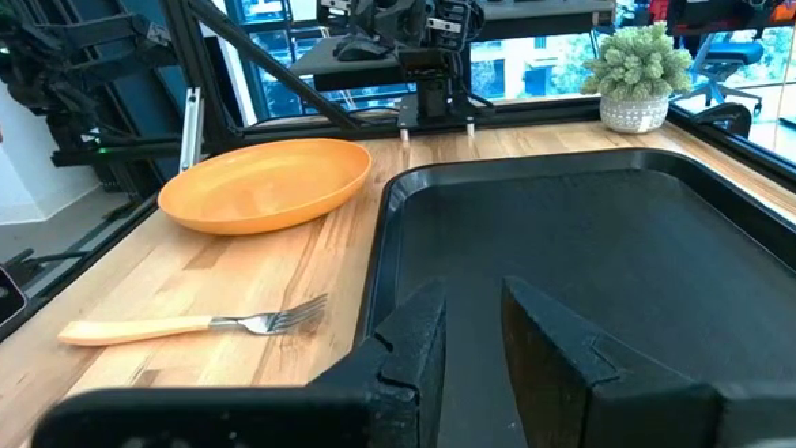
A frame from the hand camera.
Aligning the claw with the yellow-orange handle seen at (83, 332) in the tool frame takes 28.0 cm to the left and 14.3 cm down.
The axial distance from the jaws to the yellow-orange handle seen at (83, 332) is 18.5 cm.
